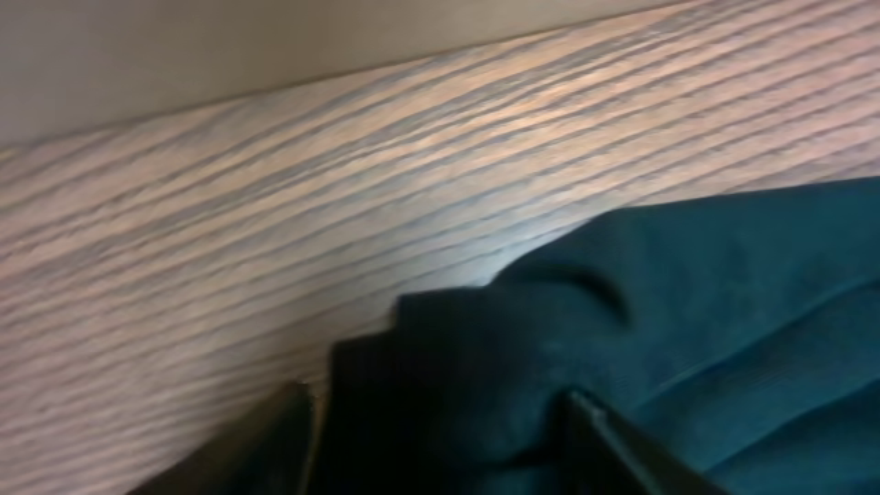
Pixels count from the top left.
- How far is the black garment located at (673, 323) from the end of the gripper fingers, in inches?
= 2.7
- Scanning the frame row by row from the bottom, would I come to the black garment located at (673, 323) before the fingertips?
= no
